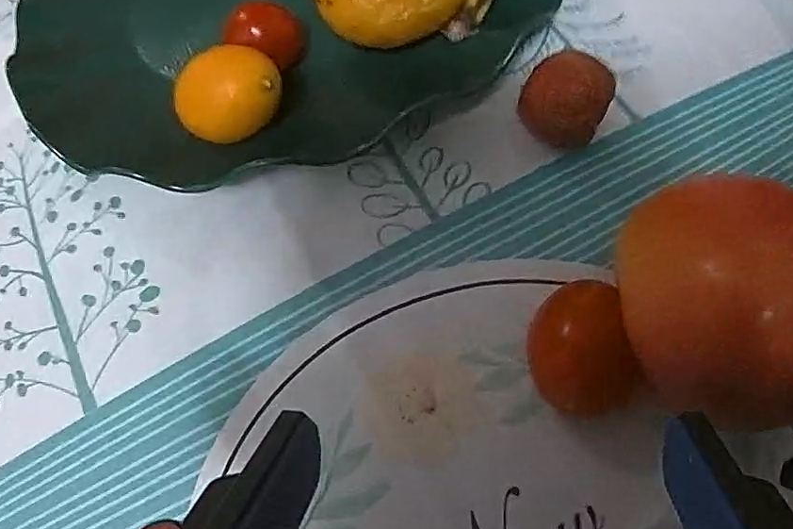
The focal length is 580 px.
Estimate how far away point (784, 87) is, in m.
0.208
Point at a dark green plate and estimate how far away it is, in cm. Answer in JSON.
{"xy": [111, 49], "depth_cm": 18.8}
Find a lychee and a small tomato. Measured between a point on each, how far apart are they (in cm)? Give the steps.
Lychee: at (565, 98), depth ≈ 16.7 cm
Small tomato: at (577, 346), depth ≈ 13.8 cm
Offset in the image plane ≈ 7.0 cm
Depth offset = 16.7 − 13.8 = 2.9 cm
Distance = √(offset in the image plane² + depth offset²) = √(7.0² + 2.9²) = 7.6 cm
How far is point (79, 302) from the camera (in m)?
0.159
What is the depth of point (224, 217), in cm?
17.3
